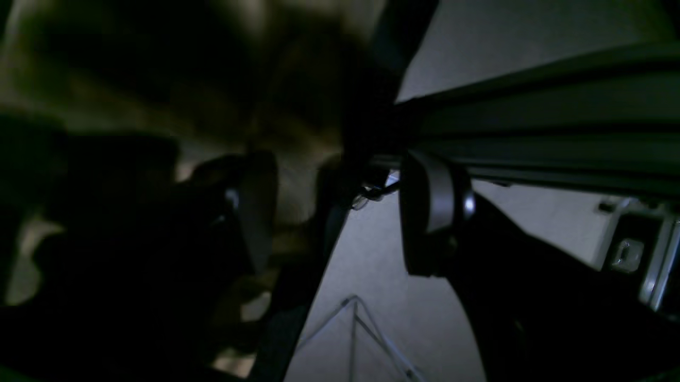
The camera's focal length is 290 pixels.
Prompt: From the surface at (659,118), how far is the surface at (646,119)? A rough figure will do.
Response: 4 mm

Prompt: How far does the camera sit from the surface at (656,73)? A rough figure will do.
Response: 120 mm

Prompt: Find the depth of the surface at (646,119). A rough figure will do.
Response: 120 mm

